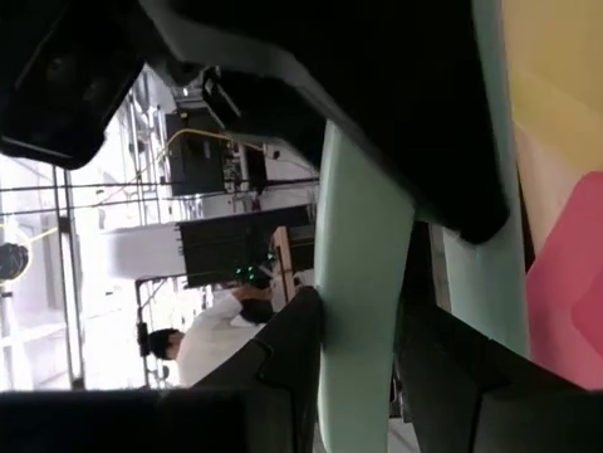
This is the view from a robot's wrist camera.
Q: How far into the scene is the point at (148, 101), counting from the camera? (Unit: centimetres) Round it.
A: 362 cm
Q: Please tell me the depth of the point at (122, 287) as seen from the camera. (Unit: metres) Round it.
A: 3.38 m
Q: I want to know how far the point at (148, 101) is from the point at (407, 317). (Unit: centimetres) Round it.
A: 394 cm
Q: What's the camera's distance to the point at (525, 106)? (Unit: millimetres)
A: 352 mm
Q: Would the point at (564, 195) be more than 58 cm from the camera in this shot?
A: no
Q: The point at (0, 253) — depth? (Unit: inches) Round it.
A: 117 in
